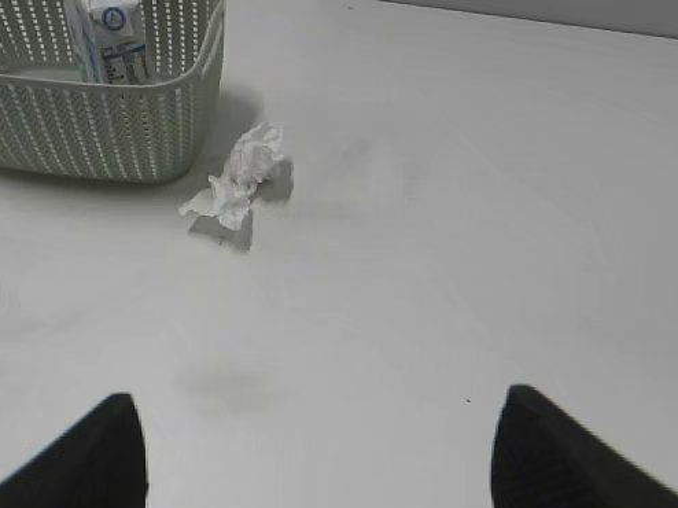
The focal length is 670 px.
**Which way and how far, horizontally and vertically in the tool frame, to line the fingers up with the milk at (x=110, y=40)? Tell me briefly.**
Shift 0.133m left and 0.047m up.

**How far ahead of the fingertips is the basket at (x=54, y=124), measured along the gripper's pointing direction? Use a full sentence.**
Moving straight along its axis, the tool tip reaches the level of the basket at (x=54, y=124) after 0.330m.

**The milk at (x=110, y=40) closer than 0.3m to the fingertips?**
No

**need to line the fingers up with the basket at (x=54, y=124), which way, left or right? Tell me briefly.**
The basket at (x=54, y=124) lies to the gripper's left.

